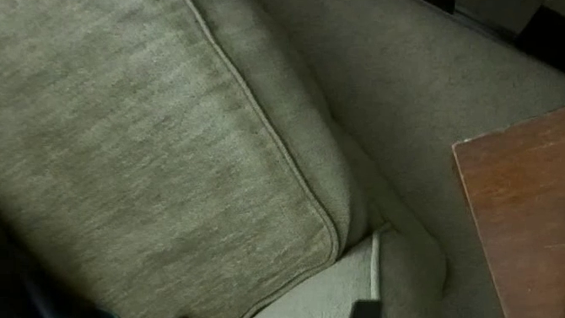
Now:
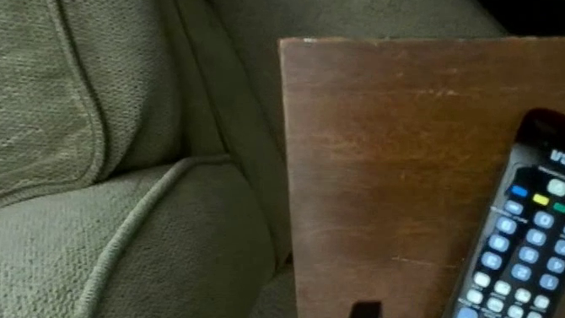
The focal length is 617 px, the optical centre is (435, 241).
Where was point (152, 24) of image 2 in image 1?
[338, 152]
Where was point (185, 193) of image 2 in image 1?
[387, 251]
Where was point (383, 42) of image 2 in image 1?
[506, 129]
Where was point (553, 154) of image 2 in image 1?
out of view
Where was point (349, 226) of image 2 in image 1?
[514, 235]
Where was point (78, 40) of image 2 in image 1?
[306, 177]
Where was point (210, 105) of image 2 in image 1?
[367, 192]
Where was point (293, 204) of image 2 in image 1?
[480, 231]
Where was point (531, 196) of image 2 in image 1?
out of view
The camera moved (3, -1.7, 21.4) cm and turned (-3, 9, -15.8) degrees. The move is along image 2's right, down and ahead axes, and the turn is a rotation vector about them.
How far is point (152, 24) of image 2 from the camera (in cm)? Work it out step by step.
Match in image 1: (338, 152)
Lens distortion: small
Corrected for the turn = (338, 152) rotated by (3, -9, 15.8) degrees = (269, 77)
Disparity in x = 269 - 152 = 117 px
Pixels from centre = 269 - 435 = -166 px
Depth = (focal length × move right - pixels from centre × move ahead) / disparity = (617 × 3 - (-166) × 21.4) / 117 = (1851 - (-3552.4)) / 117 = 5403.4 / 117 = 46.2 cm
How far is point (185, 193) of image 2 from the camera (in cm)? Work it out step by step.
Match in image 1: (387, 251)
Lens distortion: small
Corrected for the turn = (387, 251) rotated by (3, -9, 15.8) degrees = (292, 192)
Disparity in x = 292 - 185 = 107 px
Pixels from centre = 292 - 435 = -143 px
Depth = (focal length × move right - pixels from centre × move ahead) / disparity = (617 × 3 - (-143) × 21.4) / 107 = (1851 - (-3060.2)) / 107 = 4911.2 / 107 = 45.9 cm
